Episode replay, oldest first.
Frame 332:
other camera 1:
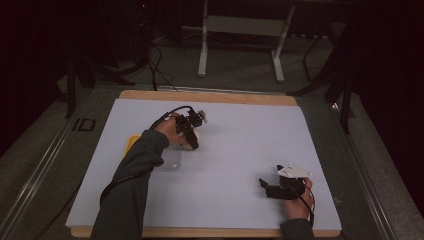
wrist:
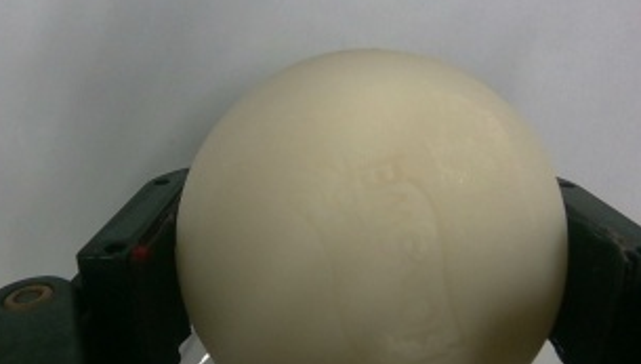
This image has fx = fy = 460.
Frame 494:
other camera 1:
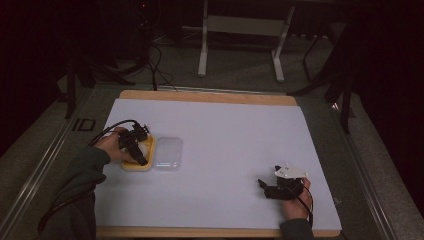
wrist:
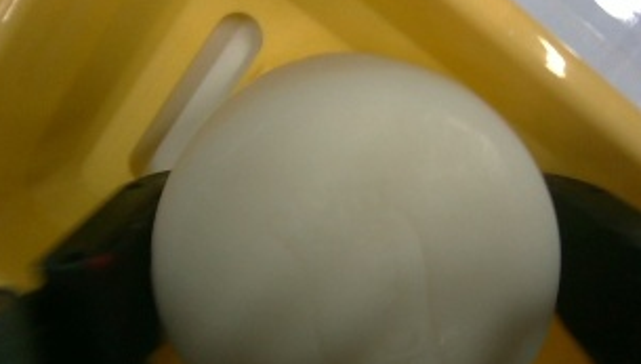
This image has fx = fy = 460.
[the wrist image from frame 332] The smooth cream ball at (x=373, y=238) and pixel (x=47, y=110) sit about 11.4 centimeters from each other.
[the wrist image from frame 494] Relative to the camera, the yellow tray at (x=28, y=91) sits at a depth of 8.3 centimeters.
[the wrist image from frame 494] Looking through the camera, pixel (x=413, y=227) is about 6.9 centimeters away.
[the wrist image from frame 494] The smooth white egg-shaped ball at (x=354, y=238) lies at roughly 6.8 centimeters from the camera.
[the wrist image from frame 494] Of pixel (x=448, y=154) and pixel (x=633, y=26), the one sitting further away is pixel (x=633, y=26).
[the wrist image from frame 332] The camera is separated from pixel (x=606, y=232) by 7.3 centimeters.
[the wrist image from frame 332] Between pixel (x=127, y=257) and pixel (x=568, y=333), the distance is 7.4 centimeters.
